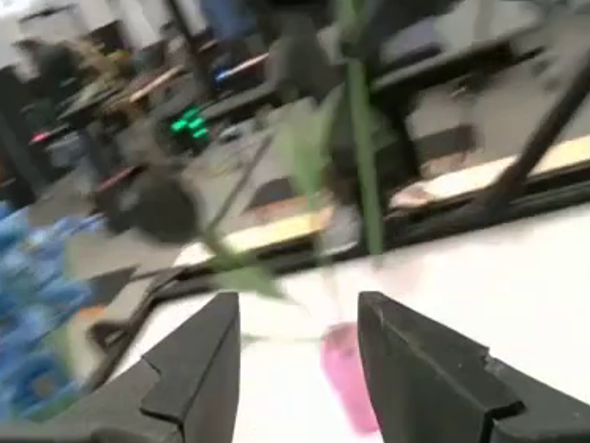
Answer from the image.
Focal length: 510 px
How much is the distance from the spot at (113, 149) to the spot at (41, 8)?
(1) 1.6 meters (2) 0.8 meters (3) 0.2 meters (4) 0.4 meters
(1) 1.6 meters
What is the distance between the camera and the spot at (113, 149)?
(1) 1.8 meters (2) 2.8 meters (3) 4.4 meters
(3) 4.4 meters
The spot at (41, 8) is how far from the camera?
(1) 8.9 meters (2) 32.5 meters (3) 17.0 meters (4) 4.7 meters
(4) 4.7 meters
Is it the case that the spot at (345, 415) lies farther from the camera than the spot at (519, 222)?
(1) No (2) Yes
(1) No
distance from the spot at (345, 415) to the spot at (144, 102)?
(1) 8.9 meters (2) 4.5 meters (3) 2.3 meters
(2) 4.5 meters
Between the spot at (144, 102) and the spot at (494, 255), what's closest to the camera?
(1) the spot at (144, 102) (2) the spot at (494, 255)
(2) the spot at (494, 255)
